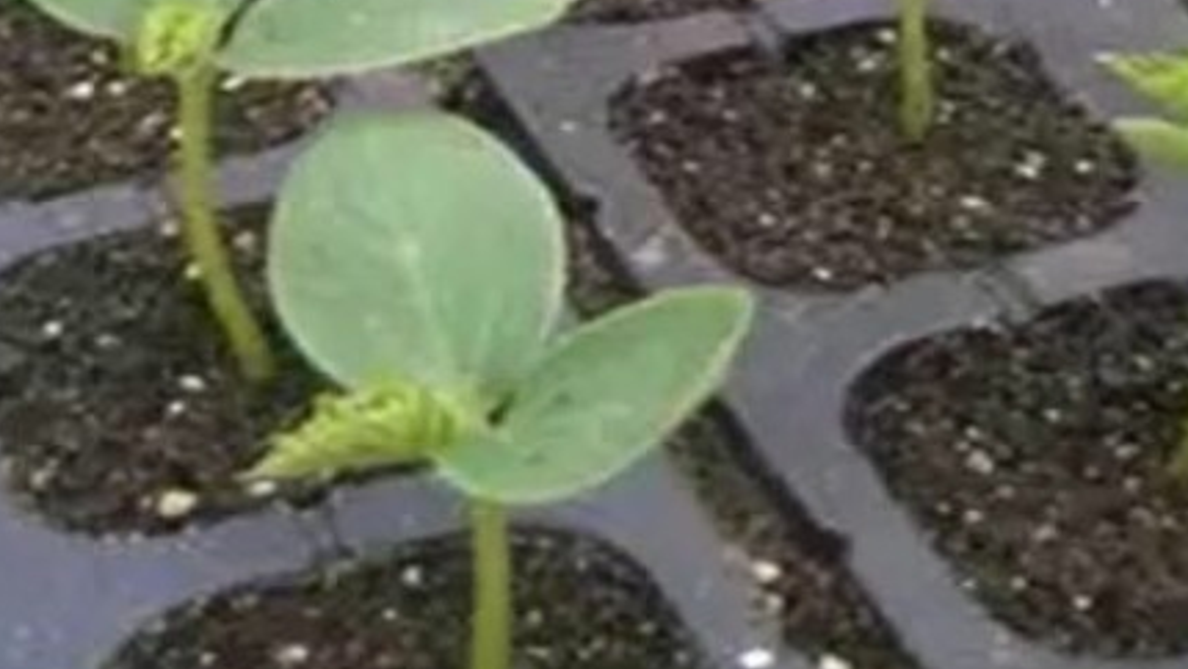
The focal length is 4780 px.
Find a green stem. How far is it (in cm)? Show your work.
Pixel: (211, 230)
Edge pixels: (180, 73), (250, 380)
Size in pixels = sqrt((250 - 180)^2 + (380 - 73)^2) = 315 px
True size ≈ 2.6 cm
Distance = focal length * true size / size in pixels = 4780 * 2.6 / 315 = 39.5 cm
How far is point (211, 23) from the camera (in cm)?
37.9
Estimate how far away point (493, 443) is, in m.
0.343
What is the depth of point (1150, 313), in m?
0.418
